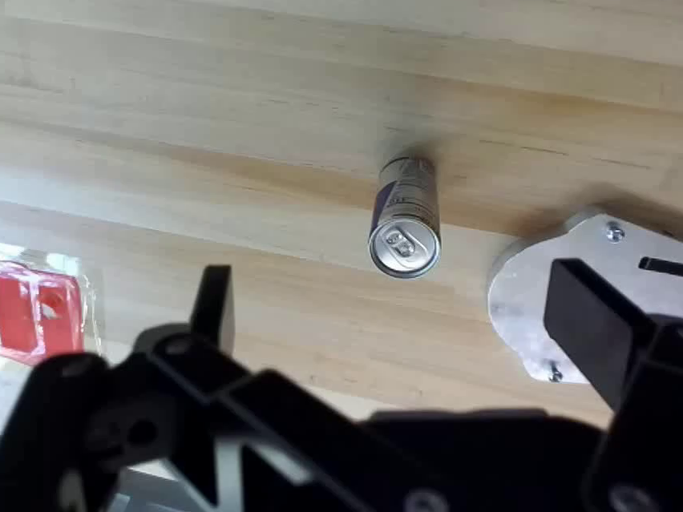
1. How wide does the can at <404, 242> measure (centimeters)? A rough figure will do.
approx. 5 centimeters
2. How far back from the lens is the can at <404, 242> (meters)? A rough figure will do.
approx. 0.44 meters
